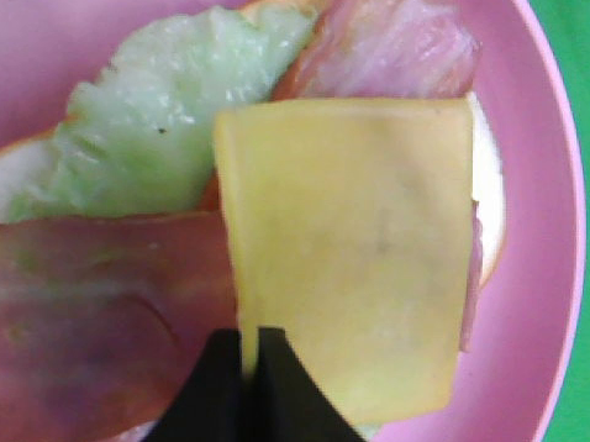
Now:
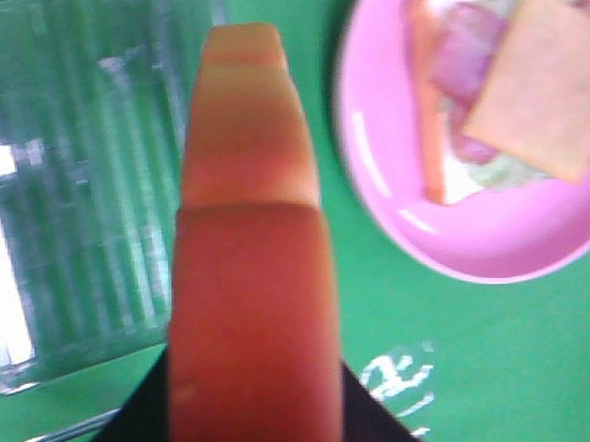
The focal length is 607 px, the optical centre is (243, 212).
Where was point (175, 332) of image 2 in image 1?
moved
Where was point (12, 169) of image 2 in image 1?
out of view
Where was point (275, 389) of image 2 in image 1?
moved
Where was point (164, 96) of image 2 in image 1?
out of view
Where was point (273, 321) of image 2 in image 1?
moved
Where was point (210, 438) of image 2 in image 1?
moved
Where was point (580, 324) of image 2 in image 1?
out of view
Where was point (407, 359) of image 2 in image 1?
out of view
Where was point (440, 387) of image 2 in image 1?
out of view
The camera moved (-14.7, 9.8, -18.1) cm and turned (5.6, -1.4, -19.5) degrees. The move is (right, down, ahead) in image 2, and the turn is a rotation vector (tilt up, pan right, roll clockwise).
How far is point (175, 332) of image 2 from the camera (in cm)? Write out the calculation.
Same point in image 1: it moved, so can't triangulate
Estimated depth ≈ 6.2 cm
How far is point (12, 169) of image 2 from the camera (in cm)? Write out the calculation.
Same point in image 1: out of view, so can't triangulate
Estimated depth ≈ 27.3 cm
